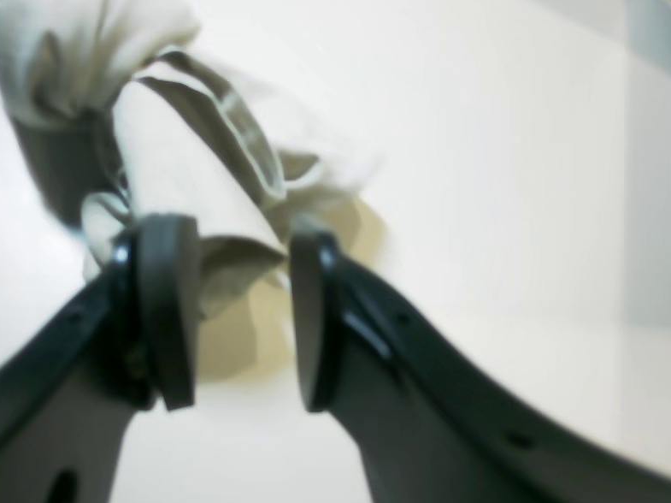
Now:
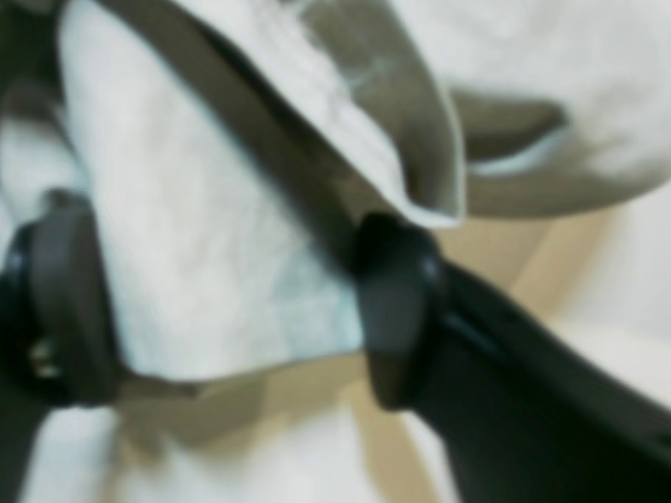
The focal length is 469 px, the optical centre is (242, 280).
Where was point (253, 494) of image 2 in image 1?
[235, 395]
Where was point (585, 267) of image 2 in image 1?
[389, 267]
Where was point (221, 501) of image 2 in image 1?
[218, 400]
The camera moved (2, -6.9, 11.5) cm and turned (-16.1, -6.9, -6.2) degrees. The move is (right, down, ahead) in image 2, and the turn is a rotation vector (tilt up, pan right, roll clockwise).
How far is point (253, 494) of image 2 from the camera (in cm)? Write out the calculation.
In image 1: (235, 395)
Lens distortion: small
With the camera's turn undone = (235, 395) rotated by (16.1, 6.9, 6.2) degrees = (286, 263)
Shift in y = 263 - 494 = -231 px
Pixels from centre = 263 - 280 = -17 px
Depth = (focal length * move down - pixels from centre * move ahead) / shift = (469 * (-6.9) - (-17) * 11.5) / (-231) = (-3236.1 - (-195.5)) / (-231) = -3040.6 / (-231) = 13.2 cm
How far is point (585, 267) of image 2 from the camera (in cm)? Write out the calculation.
In image 1: (389, 267)
Lens distortion: small
With the camera's turn undone = (389, 267) rotated by (16.1, 6.9, 6.2) degrees = (471, 148)
Shift in y = 148 - 267 = -119 px
Pixels from centre = 148 - 280 = -132 px
Depth = (focal length * move down - pixels from centre * move ahead) / shift = (469 * (-6.9) - (-132) * 11.5) / (-119) = (-3236.1 - (-1518)) / (-119) = -1718.1 / (-119) = 14.4 cm
